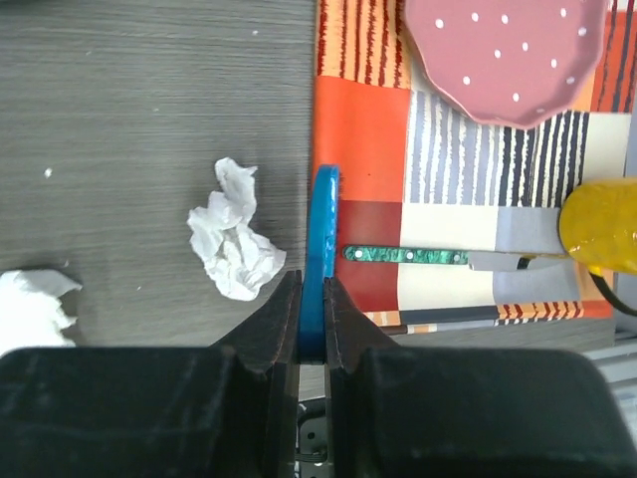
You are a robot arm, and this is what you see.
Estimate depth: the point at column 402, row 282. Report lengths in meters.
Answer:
0.333 m
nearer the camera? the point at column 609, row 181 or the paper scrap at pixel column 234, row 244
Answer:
the paper scrap at pixel column 234, row 244
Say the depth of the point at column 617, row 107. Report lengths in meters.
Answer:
0.379 m
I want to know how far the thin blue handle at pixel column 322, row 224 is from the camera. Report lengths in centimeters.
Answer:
16.4 cm
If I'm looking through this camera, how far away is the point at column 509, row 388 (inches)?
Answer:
1.3 in
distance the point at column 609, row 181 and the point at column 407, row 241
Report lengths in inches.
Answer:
7.7 in
